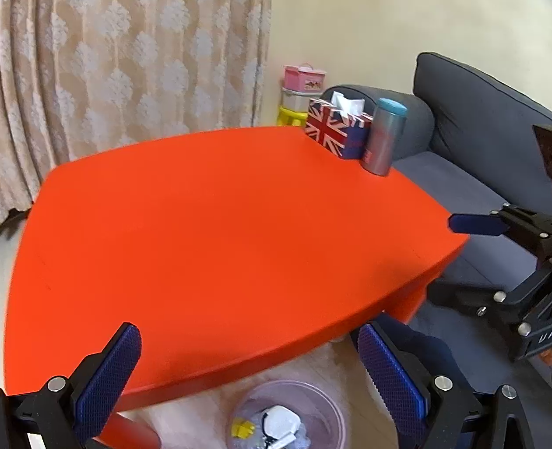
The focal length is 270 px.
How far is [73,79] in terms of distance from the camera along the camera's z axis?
2.443 feet

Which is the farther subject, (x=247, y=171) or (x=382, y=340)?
(x=247, y=171)

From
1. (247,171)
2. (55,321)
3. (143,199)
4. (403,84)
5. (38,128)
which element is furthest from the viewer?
(403,84)

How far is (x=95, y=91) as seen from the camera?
2.818 ft

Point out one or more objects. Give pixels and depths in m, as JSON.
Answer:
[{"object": "tumbler", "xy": [383, 137], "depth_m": 0.497}, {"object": "flag-print tissue box", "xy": [337, 128], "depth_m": 0.559}, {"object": "orange table", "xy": [230, 227], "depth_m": 0.344}]

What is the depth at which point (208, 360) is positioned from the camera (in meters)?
0.202

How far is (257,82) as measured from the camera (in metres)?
1.355

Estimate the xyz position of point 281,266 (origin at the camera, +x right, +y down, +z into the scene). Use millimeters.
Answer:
(7, 47, 301)

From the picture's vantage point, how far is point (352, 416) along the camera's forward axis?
1.843 ft

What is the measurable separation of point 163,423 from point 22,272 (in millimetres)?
499

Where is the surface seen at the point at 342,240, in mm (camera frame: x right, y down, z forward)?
(90, 20, 355)

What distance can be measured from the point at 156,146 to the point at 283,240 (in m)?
0.378

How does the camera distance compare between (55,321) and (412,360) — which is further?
(55,321)

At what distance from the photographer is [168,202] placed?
371mm

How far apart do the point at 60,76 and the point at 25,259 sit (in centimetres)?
91.2

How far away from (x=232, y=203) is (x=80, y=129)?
3.291 ft

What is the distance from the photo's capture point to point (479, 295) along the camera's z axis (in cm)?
11.7

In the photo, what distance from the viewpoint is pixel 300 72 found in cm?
138.9
